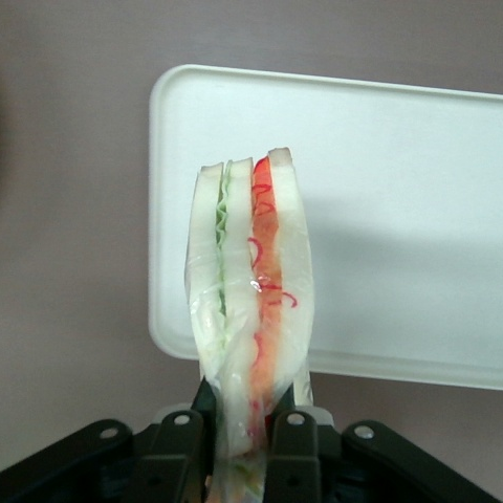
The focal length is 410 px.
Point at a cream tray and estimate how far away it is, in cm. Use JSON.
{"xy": [435, 210], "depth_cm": 35.9}
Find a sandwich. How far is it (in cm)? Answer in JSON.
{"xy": [252, 304], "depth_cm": 13.9}
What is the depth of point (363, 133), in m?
0.344
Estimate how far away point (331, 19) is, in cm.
32.3
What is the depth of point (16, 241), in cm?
38.4
